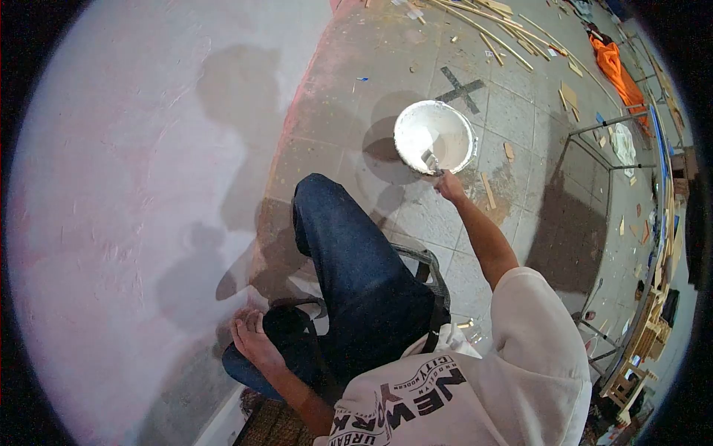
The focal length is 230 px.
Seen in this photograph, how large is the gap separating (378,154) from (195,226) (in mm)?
782

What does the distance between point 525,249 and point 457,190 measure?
0.680m

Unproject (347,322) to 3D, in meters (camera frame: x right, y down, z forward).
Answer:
(-0.020, 0.192, 0.458)

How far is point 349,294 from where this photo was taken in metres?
0.451

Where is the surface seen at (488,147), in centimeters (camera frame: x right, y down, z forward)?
(63.2, -40.1, 90.5)

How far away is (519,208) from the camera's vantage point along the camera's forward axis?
91.3 centimetres

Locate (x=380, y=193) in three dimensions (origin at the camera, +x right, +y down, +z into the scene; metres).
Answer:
(0.101, -0.164, 0.968)

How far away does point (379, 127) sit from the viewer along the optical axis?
3.098 feet

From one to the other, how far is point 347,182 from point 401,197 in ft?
0.811

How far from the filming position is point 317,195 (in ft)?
1.531

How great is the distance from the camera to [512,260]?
356 mm

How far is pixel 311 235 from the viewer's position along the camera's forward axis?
1.554ft

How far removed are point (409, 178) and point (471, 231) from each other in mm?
520

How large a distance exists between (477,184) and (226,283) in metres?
1.203

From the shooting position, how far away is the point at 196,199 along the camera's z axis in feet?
1.904

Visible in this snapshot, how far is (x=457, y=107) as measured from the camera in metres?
0.887

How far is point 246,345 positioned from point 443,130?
1.014 meters

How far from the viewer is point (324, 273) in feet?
1.598
